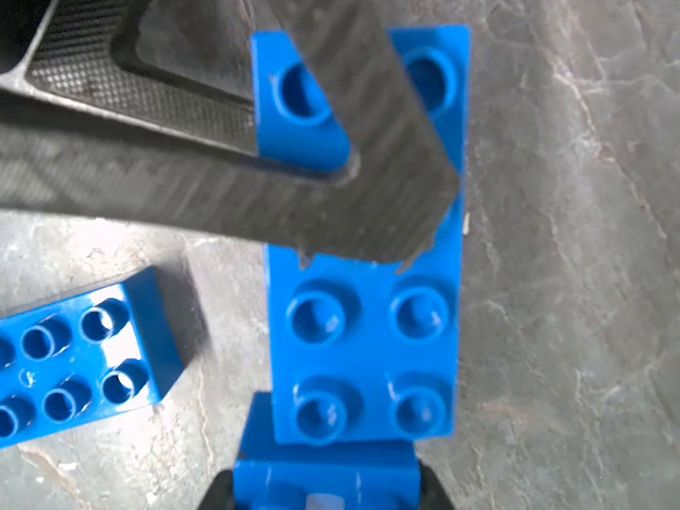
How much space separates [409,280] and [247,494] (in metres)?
0.044

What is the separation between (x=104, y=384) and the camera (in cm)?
12.0

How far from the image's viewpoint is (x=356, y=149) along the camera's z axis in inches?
2.32

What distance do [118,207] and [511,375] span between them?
0.124 metres

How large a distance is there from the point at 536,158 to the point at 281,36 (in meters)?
0.095

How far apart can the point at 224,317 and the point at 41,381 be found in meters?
0.049

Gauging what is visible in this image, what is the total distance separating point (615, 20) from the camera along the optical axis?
0.419 ft

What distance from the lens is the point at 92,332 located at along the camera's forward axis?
11.9cm

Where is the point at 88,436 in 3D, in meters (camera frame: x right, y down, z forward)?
(-0.078, 0.052, 0.147)

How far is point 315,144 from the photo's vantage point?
66 mm

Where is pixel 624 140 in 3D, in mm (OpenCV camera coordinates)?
(79, -30, 133)

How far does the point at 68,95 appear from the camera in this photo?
0.330 feet

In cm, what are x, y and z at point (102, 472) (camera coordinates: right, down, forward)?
(-7.4, 6.2, 14.9)

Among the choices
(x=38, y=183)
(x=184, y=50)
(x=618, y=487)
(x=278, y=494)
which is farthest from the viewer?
(x=618, y=487)

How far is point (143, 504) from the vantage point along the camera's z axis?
15.0 cm

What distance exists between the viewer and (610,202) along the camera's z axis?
0.136m

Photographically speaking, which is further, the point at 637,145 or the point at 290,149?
the point at 637,145

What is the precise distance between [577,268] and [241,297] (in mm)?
98

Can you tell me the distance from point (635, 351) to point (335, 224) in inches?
4.80

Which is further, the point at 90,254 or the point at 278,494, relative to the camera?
the point at 90,254

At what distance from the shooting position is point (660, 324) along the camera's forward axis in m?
0.142

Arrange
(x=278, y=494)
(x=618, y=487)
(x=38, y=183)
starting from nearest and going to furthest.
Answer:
(x=38, y=183) < (x=278, y=494) < (x=618, y=487)

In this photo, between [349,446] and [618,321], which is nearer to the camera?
[349,446]
